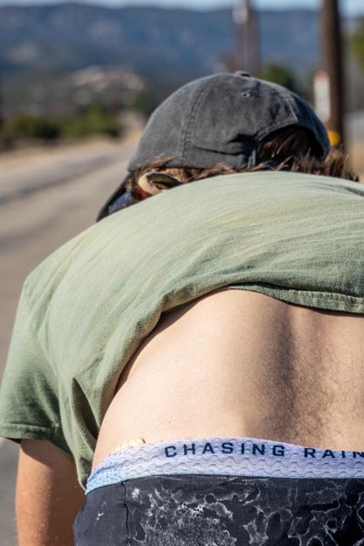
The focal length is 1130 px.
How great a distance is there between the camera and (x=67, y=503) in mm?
2081

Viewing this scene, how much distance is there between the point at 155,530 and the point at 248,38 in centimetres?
5092

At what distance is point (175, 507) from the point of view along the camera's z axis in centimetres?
150

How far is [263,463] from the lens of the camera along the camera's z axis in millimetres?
1511

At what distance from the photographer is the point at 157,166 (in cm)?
219

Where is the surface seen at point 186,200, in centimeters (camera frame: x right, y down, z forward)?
(1, -12, 192)

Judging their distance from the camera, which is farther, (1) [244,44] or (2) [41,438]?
(1) [244,44]

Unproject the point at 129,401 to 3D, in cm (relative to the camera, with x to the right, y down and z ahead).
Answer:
(-8, 19, 169)

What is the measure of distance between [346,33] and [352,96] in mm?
15584

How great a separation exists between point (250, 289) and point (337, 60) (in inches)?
538

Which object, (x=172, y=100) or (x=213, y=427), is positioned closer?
(x=213, y=427)

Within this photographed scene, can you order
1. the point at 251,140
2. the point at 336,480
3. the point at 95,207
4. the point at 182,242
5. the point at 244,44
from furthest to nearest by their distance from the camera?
1. the point at 244,44
2. the point at 95,207
3. the point at 251,140
4. the point at 182,242
5. the point at 336,480

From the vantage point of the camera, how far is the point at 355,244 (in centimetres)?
174

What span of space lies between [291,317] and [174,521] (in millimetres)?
354

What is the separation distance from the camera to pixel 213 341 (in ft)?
5.37

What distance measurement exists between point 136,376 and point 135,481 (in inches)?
8.5

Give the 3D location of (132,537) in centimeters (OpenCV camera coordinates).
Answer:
(-6, 34, 150)

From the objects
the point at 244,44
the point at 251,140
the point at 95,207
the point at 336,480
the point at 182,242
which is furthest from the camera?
the point at 244,44

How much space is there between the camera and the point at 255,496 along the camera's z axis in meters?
1.48

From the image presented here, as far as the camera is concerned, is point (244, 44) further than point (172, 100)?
Yes

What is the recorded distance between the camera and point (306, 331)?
5.43ft

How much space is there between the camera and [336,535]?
144cm

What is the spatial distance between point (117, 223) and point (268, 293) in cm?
43
